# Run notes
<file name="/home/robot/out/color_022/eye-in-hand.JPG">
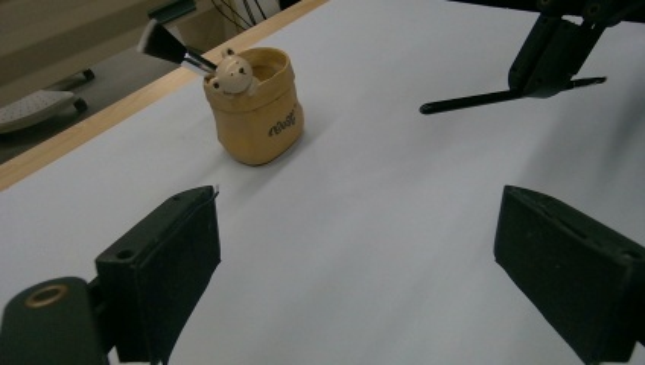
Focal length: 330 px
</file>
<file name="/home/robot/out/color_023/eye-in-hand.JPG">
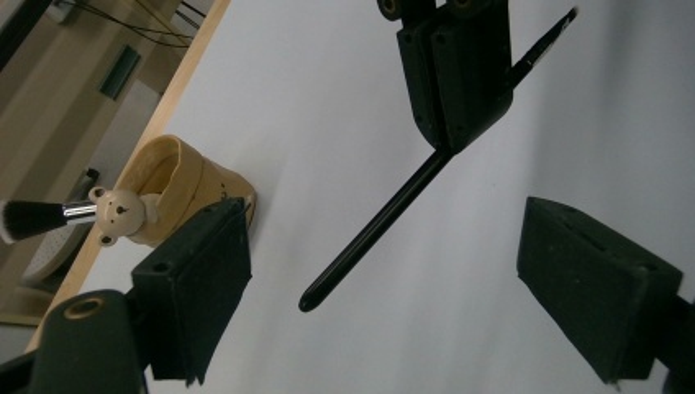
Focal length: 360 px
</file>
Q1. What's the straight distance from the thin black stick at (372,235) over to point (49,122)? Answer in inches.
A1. Approximately 59.9 inches

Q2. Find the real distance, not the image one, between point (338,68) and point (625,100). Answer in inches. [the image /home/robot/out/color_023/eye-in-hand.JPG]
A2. Approximately 8.4 inches

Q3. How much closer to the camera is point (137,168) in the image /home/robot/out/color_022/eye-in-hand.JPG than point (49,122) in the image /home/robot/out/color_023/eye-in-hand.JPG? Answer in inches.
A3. 34.2 inches

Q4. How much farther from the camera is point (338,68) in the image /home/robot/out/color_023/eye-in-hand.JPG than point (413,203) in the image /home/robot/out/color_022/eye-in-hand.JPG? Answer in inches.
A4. 2.2 inches

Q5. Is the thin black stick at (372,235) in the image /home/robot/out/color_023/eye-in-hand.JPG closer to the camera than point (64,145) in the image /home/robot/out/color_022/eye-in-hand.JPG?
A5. Yes

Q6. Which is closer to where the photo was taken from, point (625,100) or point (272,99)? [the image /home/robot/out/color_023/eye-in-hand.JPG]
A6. Point (625,100)

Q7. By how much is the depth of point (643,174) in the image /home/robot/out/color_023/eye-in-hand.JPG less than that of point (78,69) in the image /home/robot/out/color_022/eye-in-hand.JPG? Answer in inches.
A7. 42.4 inches

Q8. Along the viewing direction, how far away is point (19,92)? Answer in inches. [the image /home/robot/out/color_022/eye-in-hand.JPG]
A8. Approximately 44.7 inches

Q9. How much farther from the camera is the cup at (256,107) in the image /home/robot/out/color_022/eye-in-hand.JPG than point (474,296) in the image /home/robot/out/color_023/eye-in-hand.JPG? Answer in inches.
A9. 3.4 inches

